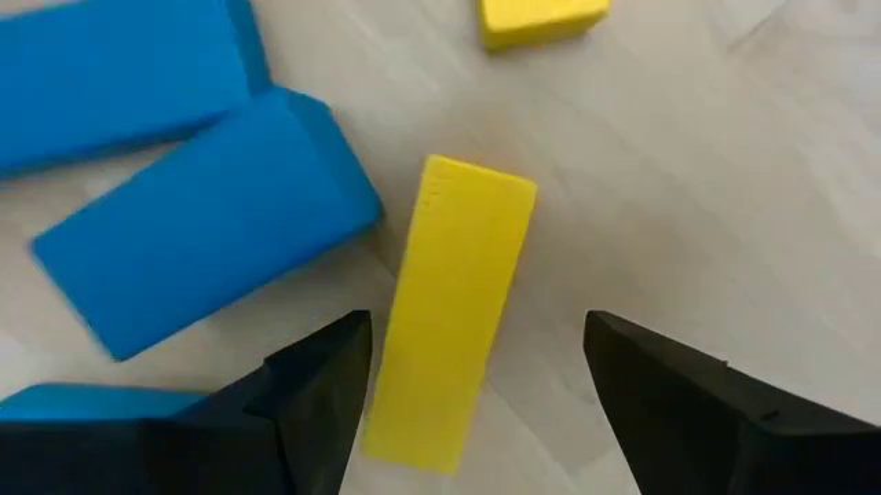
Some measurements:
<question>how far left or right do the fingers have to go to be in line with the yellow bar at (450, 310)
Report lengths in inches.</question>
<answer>left 0.3</answer>
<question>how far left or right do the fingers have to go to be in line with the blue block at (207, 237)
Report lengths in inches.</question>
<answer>left 2.3</answer>
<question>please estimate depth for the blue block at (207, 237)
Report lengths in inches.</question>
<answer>3.5</answer>
